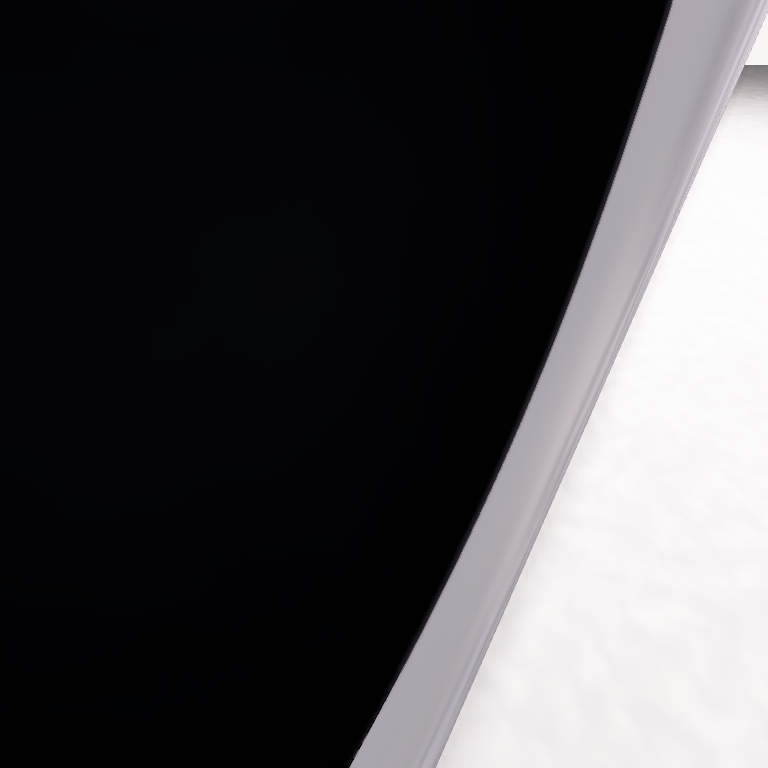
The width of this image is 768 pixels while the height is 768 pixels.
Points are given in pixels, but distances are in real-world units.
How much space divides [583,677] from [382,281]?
585 mm

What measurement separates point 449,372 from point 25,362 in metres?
0.21

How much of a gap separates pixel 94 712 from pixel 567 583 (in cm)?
61.4

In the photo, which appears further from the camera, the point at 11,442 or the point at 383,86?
the point at 383,86

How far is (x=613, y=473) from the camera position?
27.97 inches

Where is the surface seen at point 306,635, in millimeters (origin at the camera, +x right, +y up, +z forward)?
(-41, -134, 215)

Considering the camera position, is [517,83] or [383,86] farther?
[517,83]

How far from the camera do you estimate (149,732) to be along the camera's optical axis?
134 mm

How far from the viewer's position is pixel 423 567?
0.40 m

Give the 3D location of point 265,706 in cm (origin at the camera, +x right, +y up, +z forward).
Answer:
(-6.0, -16.3, 20.4)

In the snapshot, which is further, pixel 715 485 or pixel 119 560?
pixel 715 485

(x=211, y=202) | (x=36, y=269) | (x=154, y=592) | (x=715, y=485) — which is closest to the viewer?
(x=36, y=269)

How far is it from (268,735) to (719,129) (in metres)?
3.51

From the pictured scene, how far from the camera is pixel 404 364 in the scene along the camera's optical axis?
194mm

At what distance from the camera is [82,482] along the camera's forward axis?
8.5 centimetres

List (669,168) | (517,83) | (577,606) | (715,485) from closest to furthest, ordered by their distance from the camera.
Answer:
(669,168), (517,83), (577,606), (715,485)

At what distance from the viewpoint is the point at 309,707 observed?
262mm

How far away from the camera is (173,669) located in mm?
132

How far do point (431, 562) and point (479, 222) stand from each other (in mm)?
344

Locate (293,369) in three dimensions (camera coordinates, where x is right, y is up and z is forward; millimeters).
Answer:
(-29, 5, 128)

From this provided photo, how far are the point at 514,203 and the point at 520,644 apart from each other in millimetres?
542

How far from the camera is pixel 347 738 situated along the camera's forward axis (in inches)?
15.45

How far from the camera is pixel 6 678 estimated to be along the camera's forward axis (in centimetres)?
8.7
